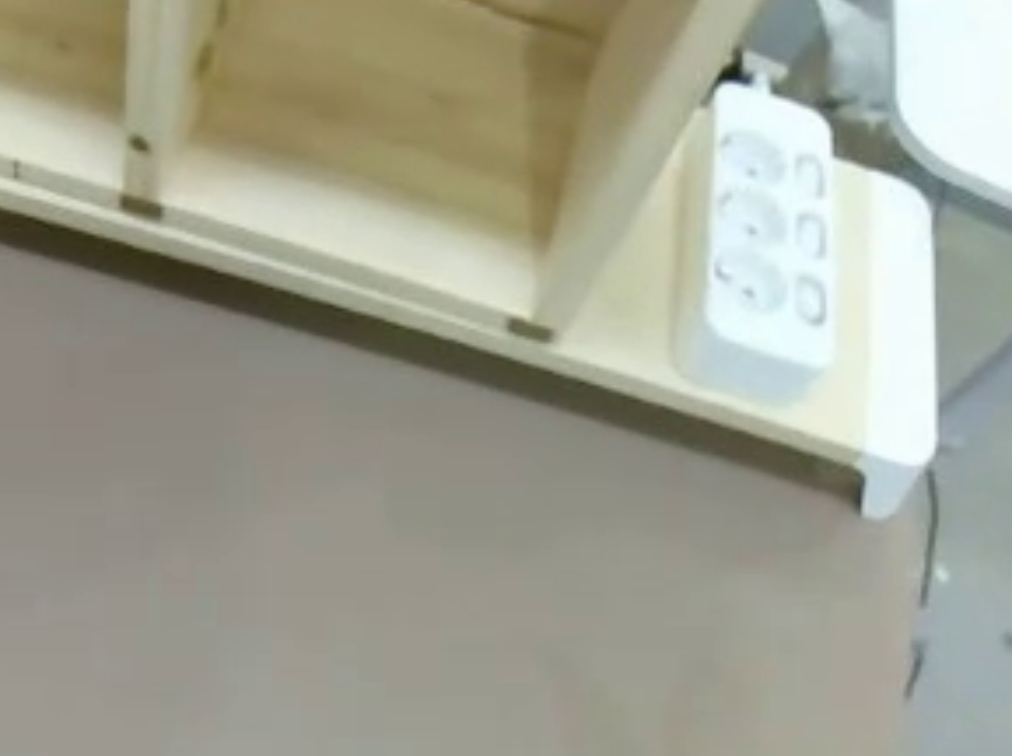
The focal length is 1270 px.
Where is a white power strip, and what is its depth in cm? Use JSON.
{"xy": [758, 292], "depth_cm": 59.6}
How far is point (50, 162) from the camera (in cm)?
54.7
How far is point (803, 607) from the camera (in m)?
0.632
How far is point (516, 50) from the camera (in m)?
0.649
